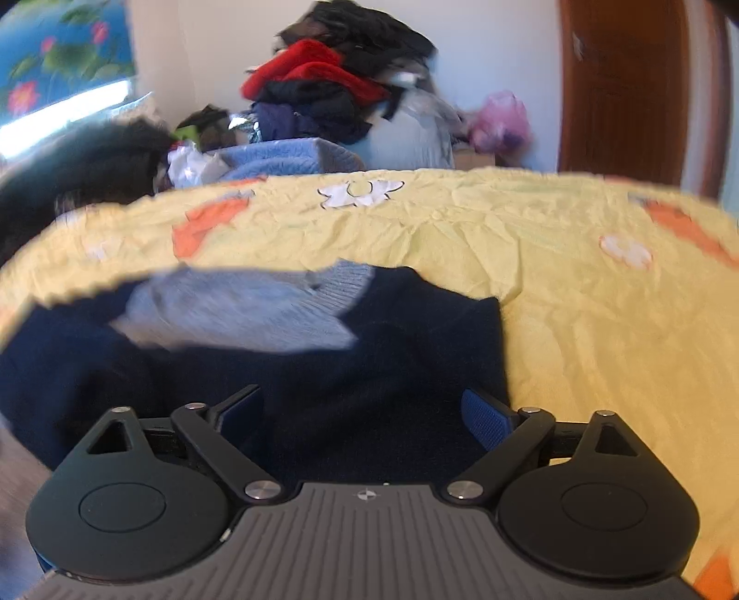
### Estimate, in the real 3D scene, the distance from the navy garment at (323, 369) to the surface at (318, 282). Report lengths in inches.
About 3.8 in.

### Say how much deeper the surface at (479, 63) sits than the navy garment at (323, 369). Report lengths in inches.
About 54.4 in.

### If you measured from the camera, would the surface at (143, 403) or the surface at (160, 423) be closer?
The surface at (160, 423).

